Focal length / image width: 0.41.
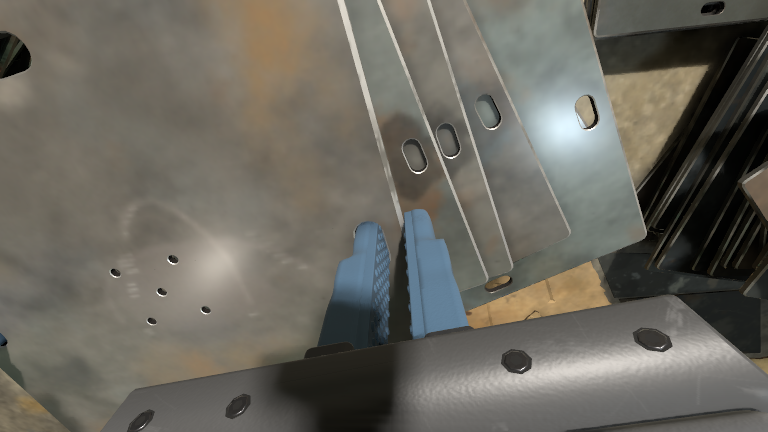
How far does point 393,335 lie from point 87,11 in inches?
7.04

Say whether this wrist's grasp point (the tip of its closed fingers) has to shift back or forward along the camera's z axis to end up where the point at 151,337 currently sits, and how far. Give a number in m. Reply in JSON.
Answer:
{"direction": "forward", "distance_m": 0.026}

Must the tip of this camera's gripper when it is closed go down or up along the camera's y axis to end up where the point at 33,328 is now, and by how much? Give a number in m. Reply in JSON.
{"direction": "down", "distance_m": 0.052}

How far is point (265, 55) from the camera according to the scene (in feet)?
0.380

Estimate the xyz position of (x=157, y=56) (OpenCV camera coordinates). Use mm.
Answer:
(-80, -56, 117)

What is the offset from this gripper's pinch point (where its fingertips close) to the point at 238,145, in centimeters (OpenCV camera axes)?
(-6.3, -3.6, -2.2)

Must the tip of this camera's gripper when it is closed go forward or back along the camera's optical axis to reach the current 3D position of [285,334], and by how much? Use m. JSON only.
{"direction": "forward", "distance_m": 0.022}

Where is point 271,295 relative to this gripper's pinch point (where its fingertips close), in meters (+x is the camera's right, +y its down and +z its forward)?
(-0.061, 0.031, 0.011)

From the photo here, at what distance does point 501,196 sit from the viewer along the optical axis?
0.829 ft

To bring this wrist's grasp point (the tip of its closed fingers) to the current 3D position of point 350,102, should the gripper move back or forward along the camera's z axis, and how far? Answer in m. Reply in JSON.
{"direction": "back", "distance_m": 0.030}

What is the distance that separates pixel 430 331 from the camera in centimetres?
8.1

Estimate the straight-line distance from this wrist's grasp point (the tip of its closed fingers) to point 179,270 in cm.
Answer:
10.5

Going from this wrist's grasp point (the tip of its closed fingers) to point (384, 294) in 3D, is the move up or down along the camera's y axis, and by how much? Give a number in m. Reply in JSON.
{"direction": "down", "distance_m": 0.020}

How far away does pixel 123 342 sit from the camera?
0.180m

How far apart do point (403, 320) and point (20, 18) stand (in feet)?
0.617

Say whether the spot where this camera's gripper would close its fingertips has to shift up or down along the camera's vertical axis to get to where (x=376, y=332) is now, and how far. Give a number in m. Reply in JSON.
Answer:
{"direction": "down", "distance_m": 0.025}

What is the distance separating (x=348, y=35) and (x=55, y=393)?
267 mm

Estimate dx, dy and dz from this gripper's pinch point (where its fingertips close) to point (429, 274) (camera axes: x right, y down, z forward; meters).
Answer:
(0.008, 0.010, -0.051)

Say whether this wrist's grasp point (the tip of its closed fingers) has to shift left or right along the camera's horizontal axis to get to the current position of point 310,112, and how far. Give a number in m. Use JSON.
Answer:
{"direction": "left", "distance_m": 0.033}

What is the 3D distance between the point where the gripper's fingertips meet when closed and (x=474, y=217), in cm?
12.0
